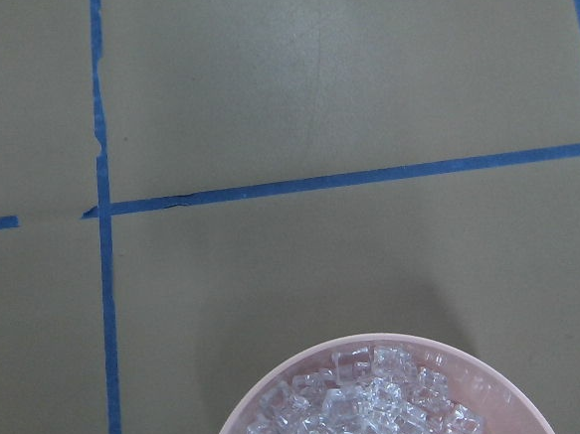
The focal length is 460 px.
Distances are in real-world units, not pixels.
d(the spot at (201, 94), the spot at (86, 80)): 101 millimetres.
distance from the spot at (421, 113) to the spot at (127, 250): 261 millimetres.
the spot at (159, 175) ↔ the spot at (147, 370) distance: 155 millimetres.
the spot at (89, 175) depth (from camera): 379 millimetres.
